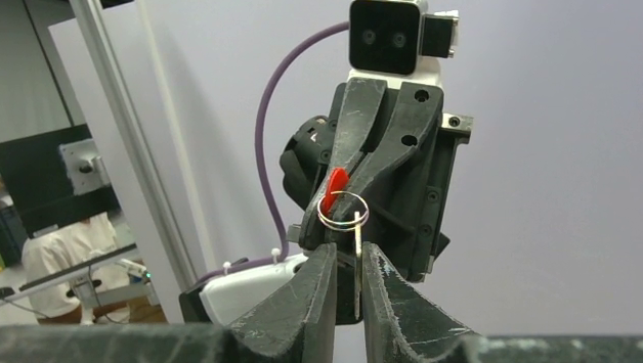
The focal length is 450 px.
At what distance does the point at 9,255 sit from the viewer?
8.718 feet

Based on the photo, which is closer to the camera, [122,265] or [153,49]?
[153,49]

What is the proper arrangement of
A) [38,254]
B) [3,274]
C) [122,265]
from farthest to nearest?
[3,274]
[38,254]
[122,265]

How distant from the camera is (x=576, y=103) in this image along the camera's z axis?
2.185 feet

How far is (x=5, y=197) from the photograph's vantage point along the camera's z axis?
8.891 ft

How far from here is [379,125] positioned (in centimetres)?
23.0

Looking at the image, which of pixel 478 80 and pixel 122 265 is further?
pixel 122 265

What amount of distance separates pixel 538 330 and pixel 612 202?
10.09 inches

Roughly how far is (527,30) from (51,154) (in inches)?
40.14

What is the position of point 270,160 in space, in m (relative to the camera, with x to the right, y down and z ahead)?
(-0.091, -0.039, 0.824)

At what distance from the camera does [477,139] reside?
0.714 m

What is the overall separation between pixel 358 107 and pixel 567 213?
613 mm

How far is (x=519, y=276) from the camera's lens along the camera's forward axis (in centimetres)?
74.2

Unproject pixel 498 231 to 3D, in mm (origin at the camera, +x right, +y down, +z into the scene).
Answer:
(302, 85, 735)

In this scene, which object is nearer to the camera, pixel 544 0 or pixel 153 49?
pixel 544 0

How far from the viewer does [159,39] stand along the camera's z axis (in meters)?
0.857

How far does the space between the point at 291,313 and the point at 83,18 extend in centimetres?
78.8

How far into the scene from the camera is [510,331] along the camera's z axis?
76.4 cm

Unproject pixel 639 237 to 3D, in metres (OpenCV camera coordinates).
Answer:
(0.518, 0.091, 0.682)

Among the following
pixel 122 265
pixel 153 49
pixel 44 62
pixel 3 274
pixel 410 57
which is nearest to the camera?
pixel 410 57

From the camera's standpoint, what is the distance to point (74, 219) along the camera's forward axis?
1092 mm

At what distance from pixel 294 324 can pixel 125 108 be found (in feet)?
2.451
